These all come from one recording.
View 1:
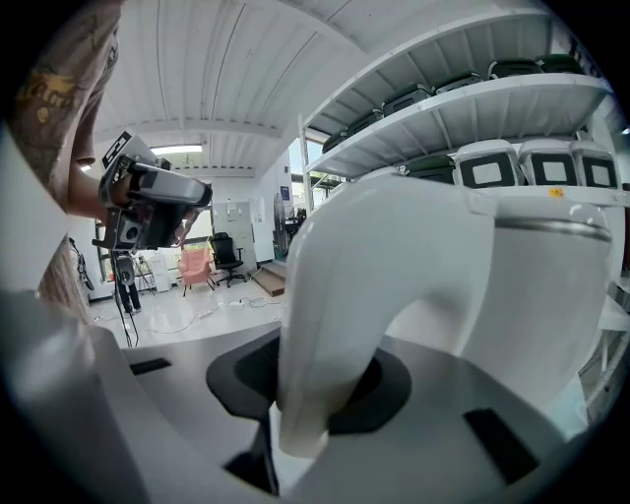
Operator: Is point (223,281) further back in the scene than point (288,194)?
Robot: Nope
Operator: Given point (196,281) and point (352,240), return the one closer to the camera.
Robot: Point (352,240)
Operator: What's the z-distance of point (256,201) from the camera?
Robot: About 12.4 feet
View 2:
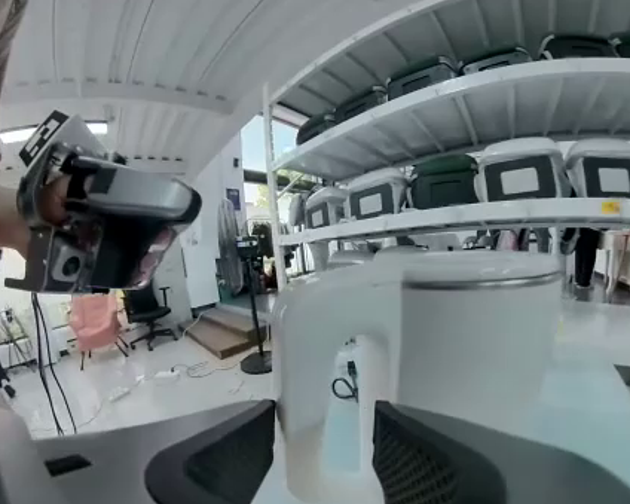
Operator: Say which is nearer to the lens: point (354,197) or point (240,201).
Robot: Point (354,197)
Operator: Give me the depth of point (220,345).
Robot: About 7.0 feet
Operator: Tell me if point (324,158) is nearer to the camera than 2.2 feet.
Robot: Nope
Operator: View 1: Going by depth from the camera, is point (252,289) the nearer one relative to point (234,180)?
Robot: Yep
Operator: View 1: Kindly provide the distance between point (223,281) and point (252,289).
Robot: About 3.5 feet
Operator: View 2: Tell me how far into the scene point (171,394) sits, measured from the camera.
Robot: About 4.8 feet
